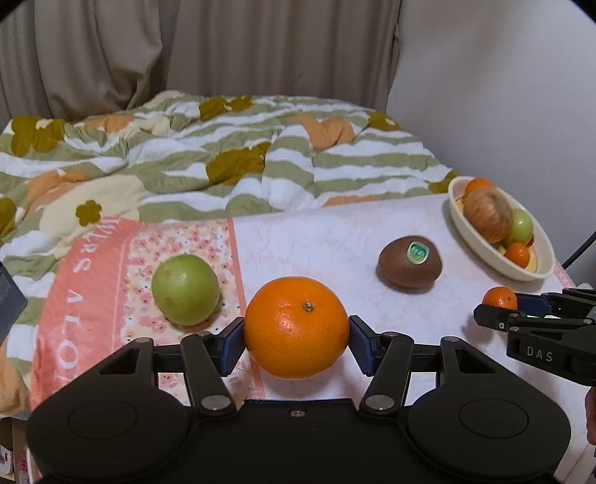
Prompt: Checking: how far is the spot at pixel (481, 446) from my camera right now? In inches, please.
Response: I'd say 1.5 in.

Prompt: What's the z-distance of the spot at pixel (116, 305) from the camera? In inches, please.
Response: Depth: 7.8 in.

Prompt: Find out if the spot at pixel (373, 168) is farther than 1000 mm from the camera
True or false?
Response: false

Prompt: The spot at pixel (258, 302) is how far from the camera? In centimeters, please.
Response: I'd say 13.6 cm.

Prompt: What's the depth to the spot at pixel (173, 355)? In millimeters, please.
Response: 94 mm from the camera.

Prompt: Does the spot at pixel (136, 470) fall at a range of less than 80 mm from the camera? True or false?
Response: true

